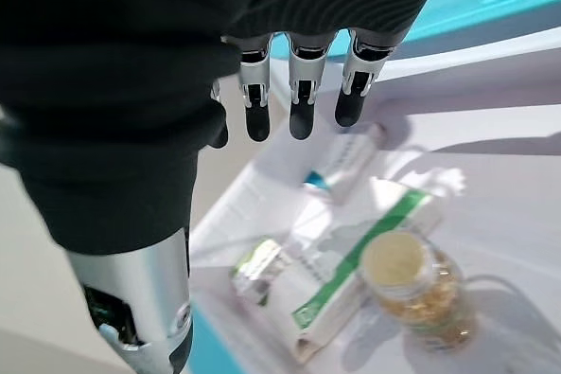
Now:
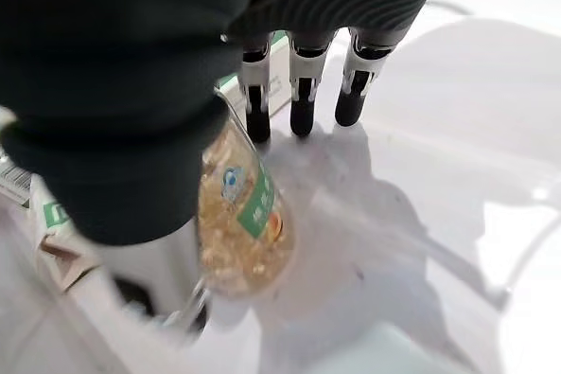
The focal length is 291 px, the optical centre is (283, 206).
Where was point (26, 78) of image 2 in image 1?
on the gripper
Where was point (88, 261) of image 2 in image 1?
[314, 346]
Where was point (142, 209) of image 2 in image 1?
on the gripper
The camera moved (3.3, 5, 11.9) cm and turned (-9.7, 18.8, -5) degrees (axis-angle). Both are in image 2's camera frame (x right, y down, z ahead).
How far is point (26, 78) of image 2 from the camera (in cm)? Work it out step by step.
In image 1: it moves with the camera, so can't triangulate
Estimated depth ≈ 3.8 cm
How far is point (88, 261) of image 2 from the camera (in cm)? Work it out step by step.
In image 1: (314, 346)
Lens distortion: small
Without the rotation = (314, 346) rotated by (9.7, -18.8, 5) degrees = (208, 290)
Parallax in x = 208 - 88 = 120 px
Pixels from centre = 208 - 283 = -75 px
Depth = (focal length * move right - pixels from centre * move ahead) / parallax = (291 * 3.3 - (-75) * 11.9) / 120 = (960.3 - (-892.5)) / 120 = 1852.8 / 120 = 15.4 cm
